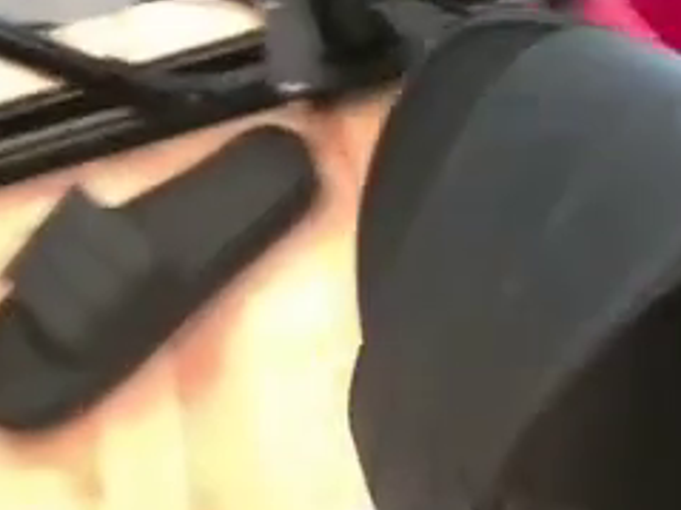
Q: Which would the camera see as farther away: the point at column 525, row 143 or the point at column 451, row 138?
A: The point at column 451, row 138 is more distant.
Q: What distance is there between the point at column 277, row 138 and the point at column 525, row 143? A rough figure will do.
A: It's about 19 inches.
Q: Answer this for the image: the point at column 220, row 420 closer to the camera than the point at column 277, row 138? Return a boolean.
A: true
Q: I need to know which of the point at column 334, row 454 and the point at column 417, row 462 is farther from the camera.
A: The point at column 334, row 454, by depth.
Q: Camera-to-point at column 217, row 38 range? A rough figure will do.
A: Roughly 29 inches from the viewpoint.
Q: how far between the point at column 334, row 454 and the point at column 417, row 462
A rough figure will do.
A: Approximately 14 inches.
